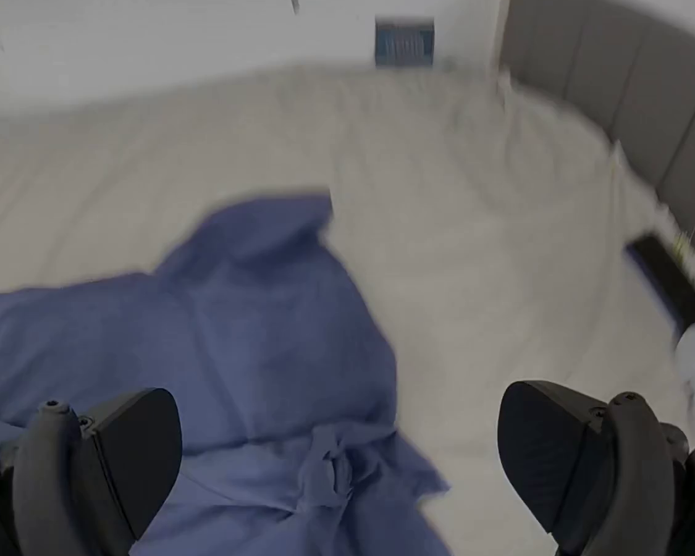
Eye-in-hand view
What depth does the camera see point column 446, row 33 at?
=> roughly 819 mm
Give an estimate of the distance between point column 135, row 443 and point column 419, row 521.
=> roughly 234 mm
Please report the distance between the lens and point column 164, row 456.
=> roughly 85 mm
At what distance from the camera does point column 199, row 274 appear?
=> roughly 345 mm
